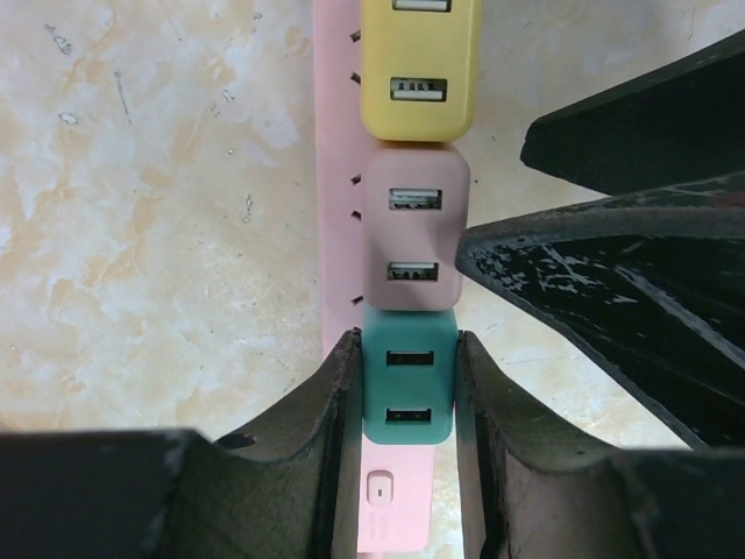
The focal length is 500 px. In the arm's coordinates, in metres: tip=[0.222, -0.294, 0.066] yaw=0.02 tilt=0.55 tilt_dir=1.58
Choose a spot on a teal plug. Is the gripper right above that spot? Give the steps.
Teal plug: at (409, 375)
Going straight down, the gripper lands at: (412, 344)
Gap right in the image ≈ -0.001 m
Gap up in the image ≈ -0.001 m
Image right, in the arm's axes = (cos(yaw), sin(yaw)) = (cos(0.02), sin(0.02)) = (1.000, 0.020)
Image up, in the arm's axes = (-sin(yaw), cos(yaw)) = (-0.020, 1.000)
Move = gap right × image right + gap up × image up = -0.001 × (1.000, 0.020) + (-0.001) × (-0.020, 1.000) = (-0.001, -0.001) m
Goal = tip + move = (0.222, -0.294) + (-0.001, -0.001) = (0.221, -0.295) m
Distance to move = √((-0.001)² + (-0.001)²) = 0.001 m
Lined up (within 0.02 m)? 0.001 < 0.02, so yes
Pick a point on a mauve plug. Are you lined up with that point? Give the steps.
Mauve plug: at (413, 227)
Going straight down, the gripper lands at: (412, 344)
Gap right in the image ≈ 0.001 m
Gap up in the image ≈ 0.039 m
Image right, in the arm's axes = (cos(yaw), sin(yaw)) = (cos(0.02), sin(0.02)) = (1.000, 0.020)
Image up, in the arm's axes = (-sin(yaw), cos(yaw)) = (-0.020, 1.000)
Move = gap right × image right + gap up × image up = 0.001 × (1.000, 0.020) + 0.039 × (-0.020, 1.000) = (0.000, 0.039) m
Goal = tip + move = (0.222, -0.294) + (0.000, 0.039) = (0.222, -0.255) m
Distance to move = √(0.000² + 0.039²) = 0.039 m
Lined up (within 0.02 m)? 0.039 ≥ 0.02, so no
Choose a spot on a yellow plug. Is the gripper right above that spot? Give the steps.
Yellow plug: at (419, 70)
Going straight down, the gripper lands at: (412, 344)
Gap right in the image ≈ 0.001 m
Gap up in the image ≈ 0.074 m
Image right, in the arm's axes = (cos(yaw), sin(yaw)) = (cos(0.02), sin(0.02)) = (1.000, 0.020)
Image up, in the arm's axes = (-sin(yaw), cos(yaw)) = (-0.020, 1.000)
Move = gap right × image right + gap up × image up = 0.001 × (1.000, 0.020) + 0.074 × (-0.020, 1.000) = (0.000, 0.074) m
Goal = tip + move = (0.222, -0.294) + (0.000, 0.074) = (0.222, -0.220) m
Distance to move = √(0.000² + 0.074²) = 0.074 m
Lined up (within 0.02 m)? 0.074 ≥ 0.02, so no
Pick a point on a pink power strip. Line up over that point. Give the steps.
Pink power strip: at (339, 188)
Going straight down, the gripper lands at: (412, 344)
Gap right in the image ≈ -0.023 m
Gap up in the image ≈ 0.042 m
Image right, in the arm's axes = (cos(yaw), sin(yaw)) = (cos(0.02), sin(0.02)) = (1.000, 0.020)
Image up, in the arm's axes = (-sin(yaw), cos(yaw)) = (-0.020, 1.000)
Move = gap right × image right + gap up × image up = -0.023 × (1.000, 0.020) + 0.042 × (-0.020, 1.000) = (-0.024, 0.042) m
Goal = tip + move = (0.222, -0.294) + (-0.024, 0.042) = (0.198, -0.252) m
Distance to move = √((-0.024)² + 0.042²) = 0.048 m
Lined up already (within 0.02 m)? 0.048 ≥ 0.02, so no
